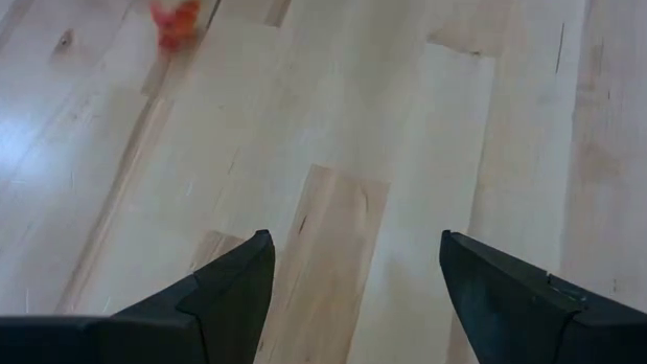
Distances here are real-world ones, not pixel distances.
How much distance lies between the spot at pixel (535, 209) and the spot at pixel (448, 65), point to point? about 3.7 inches
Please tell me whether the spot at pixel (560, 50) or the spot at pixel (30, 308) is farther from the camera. the spot at pixel (560, 50)
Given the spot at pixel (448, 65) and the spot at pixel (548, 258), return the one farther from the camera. the spot at pixel (448, 65)
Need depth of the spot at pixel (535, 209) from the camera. about 6.8 inches
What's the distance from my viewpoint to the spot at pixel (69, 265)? about 6.8 inches
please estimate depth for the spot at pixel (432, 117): about 7.4 inches
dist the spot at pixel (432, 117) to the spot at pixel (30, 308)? about 9.0 inches
